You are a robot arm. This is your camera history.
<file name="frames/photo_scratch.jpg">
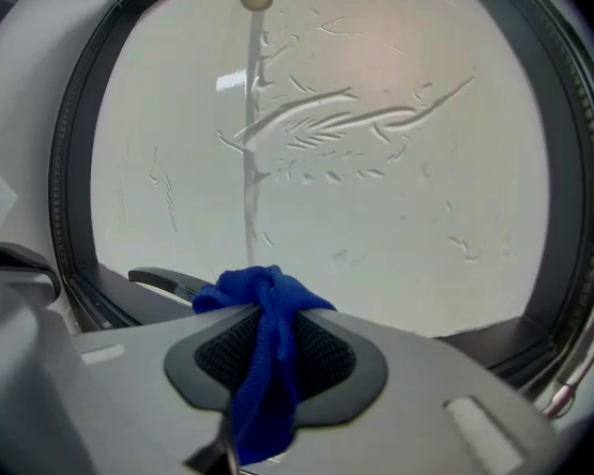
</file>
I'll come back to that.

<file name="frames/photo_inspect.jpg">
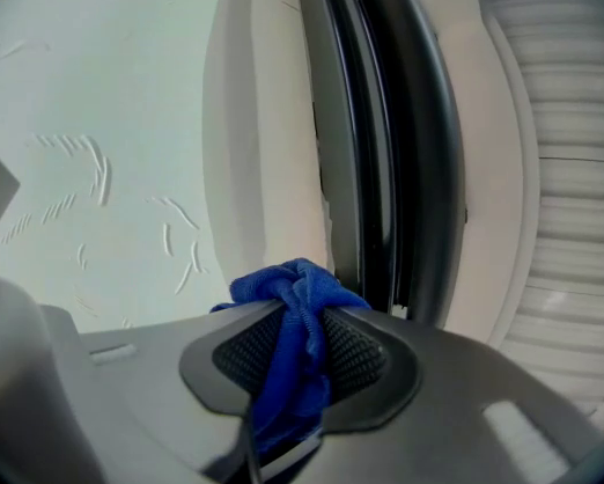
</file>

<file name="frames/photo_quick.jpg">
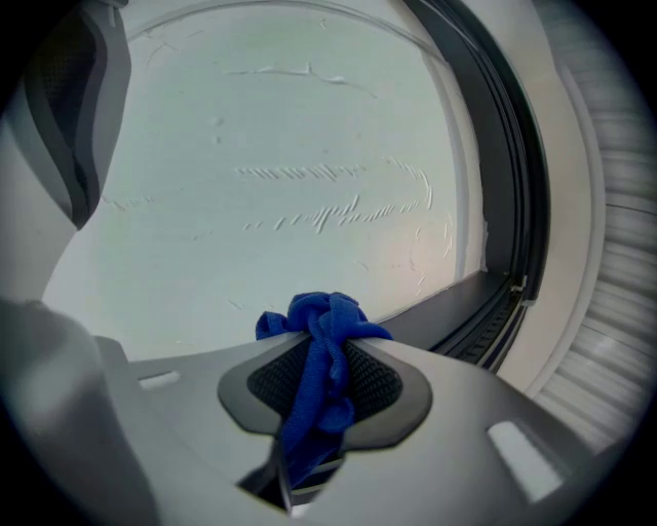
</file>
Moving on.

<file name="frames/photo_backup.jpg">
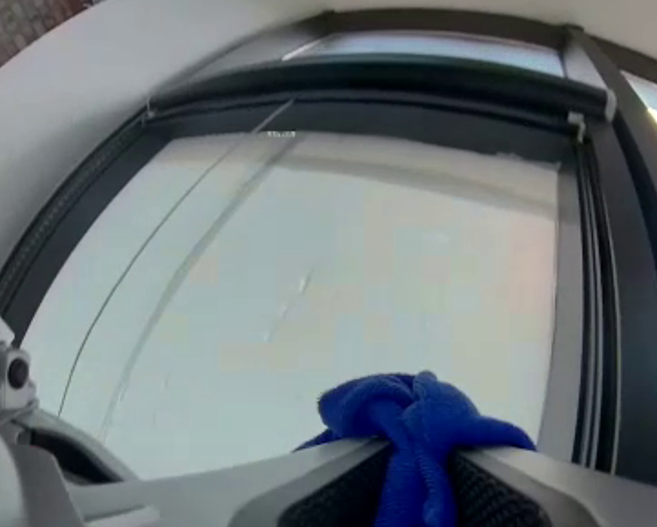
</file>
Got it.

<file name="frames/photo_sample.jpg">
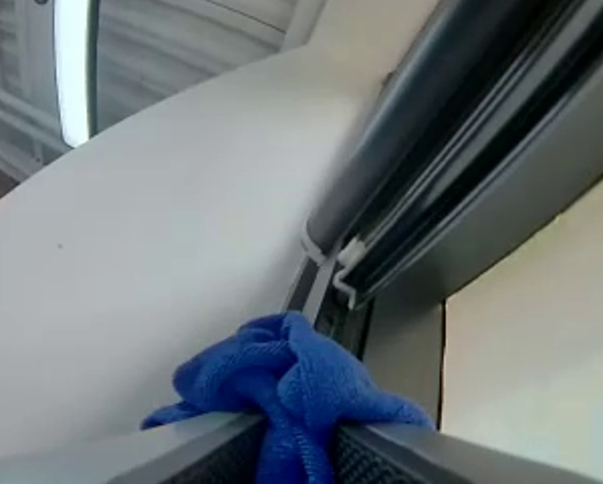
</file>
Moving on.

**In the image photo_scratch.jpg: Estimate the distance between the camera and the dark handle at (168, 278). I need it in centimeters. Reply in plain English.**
About 10.4 centimeters.

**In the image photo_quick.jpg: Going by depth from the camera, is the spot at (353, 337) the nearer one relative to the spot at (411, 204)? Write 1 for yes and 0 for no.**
1

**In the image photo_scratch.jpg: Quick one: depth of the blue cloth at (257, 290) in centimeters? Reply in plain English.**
Roughly 10.3 centimeters from the viewpoint.

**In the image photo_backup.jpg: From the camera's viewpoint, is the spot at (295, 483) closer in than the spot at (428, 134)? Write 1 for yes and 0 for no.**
1

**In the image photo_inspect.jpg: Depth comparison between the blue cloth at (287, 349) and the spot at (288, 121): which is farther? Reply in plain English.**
The spot at (288, 121) is the farther one.

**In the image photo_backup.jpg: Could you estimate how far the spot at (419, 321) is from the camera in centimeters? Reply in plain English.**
Maybe 21.6 centimeters.

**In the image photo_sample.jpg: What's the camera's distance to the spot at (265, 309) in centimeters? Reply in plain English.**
I'd say 25.6 centimeters.

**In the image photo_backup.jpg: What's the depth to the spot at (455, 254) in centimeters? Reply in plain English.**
Close to 24.5 centimeters.

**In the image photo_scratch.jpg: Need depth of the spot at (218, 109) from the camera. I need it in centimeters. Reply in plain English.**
Maybe 11.7 centimeters.

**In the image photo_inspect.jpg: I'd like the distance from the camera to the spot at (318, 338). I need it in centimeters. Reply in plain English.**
Depth: 10.0 centimeters.

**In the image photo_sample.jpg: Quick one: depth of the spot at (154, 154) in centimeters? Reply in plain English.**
I'd say 32.6 centimeters.

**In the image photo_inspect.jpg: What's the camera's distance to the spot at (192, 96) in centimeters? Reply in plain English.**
The camera is 7.9 centimeters from the spot at (192, 96).

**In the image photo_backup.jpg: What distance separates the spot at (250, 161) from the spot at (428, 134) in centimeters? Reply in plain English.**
Roughly 28.2 centimeters in a straight line.

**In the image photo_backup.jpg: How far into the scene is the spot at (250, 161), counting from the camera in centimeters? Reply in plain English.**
It's roughly 46.2 centimeters from the lens.

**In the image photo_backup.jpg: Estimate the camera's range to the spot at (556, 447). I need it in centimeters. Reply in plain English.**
That's 10.4 centimeters.

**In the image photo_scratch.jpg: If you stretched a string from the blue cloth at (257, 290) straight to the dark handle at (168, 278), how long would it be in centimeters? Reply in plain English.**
Looks like 7.5 centimeters.

